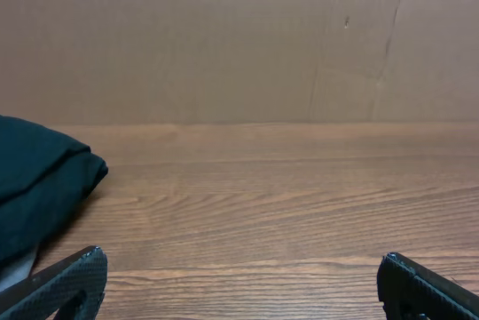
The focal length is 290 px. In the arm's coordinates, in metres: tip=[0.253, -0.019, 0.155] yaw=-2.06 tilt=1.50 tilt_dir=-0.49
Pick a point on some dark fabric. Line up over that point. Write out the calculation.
Dark fabric: at (32, 172)
Where the gripper would land: below the picture
Error right in the picture ≈ -0.213 m
Error up in the picture ≈ 0.179 m
Picture right, in the arm's axes = (cos(yaw), sin(yaw)) = (cos(-2.06), sin(-2.06)) = (-0.470, -0.883)
Picture up, in the arm's axes = (-sin(yaw), cos(yaw)) = (0.883, -0.470)
Move = error right × picture right + error up × picture up = -0.213 × (-0.470, -0.883) + 0.179 × (0.883, -0.470) = (0.258, 0.104) m
New position = tip + move = (0.253, -0.019) + (0.258, 0.104) = (0.511, 0.085) m
Distance to move = √(0.258² + 0.104²) = 0.278 m
Lined up already (within 0.02 m)? 0.278 ≥ 0.02, so no
